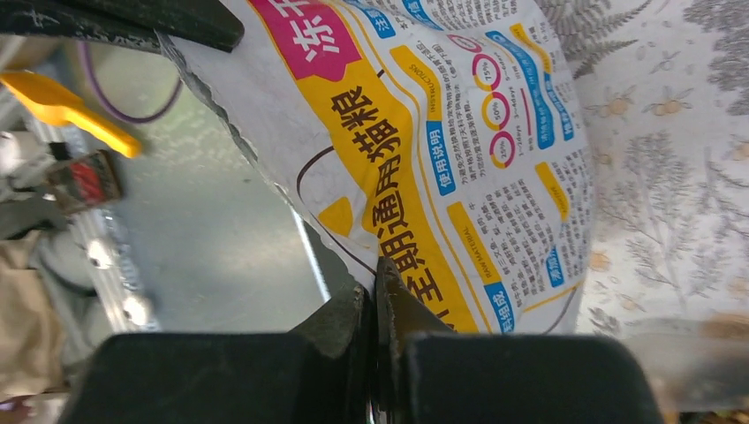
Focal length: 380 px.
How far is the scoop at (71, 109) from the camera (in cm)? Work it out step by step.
True span ≈ 4.6 cm
Endpoints: (61, 125), (80, 98)
Span in the image = sqrt((80 - 61)^2 + (125 - 98)^2) = 33 px
Depth = focal length * true span / span in the image = 380 * 4.6 / 33 = 53.0 cm
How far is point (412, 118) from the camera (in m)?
0.156
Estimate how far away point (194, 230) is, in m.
0.526
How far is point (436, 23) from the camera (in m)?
0.199
